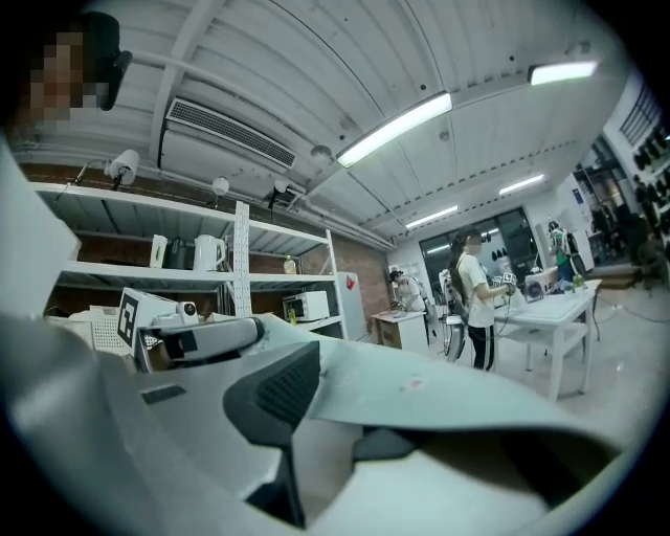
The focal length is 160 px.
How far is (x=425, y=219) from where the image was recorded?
3.050m

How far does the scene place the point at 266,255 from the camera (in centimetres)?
182.1

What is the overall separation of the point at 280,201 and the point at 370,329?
2.944 meters

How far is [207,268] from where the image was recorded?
2.674ft

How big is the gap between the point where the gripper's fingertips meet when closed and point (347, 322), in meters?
1.666

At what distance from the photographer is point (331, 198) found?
2.610m

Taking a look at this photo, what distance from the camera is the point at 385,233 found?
4484mm

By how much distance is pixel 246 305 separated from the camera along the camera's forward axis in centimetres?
91.0

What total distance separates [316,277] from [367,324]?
2224 millimetres

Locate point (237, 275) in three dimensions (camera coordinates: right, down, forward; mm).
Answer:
(-635, 65, 912)

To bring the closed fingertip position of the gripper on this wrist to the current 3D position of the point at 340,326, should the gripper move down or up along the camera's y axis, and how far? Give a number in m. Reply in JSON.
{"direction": "down", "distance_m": 0.578}

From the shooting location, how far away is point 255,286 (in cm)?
140.6

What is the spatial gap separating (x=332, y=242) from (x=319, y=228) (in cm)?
36.9

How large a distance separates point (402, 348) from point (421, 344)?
12.36 inches

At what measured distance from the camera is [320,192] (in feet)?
7.868

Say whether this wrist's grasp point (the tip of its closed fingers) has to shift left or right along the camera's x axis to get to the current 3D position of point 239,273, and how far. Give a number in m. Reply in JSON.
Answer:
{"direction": "left", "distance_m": 0.622}

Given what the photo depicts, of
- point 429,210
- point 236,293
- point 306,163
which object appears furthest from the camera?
point 429,210

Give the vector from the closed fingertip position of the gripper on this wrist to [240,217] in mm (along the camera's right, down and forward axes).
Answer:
(-690, -406, 909)

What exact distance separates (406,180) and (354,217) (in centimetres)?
135.5

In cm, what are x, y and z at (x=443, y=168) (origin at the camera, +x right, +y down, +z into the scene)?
(175.6, -160.4, 204.6)

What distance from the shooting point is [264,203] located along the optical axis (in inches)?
71.27

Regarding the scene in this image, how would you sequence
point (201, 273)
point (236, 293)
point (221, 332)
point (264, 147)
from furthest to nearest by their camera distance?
point (264, 147) → point (236, 293) → point (201, 273) → point (221, 332)

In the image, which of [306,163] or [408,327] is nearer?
[306,163]

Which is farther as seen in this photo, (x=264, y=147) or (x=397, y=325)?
(x=397, y=325)

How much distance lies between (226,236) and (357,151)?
141.9cm

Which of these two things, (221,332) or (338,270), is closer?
(221,332)

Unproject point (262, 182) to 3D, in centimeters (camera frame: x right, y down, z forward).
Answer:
(-82.9, -93.1, 155.3)
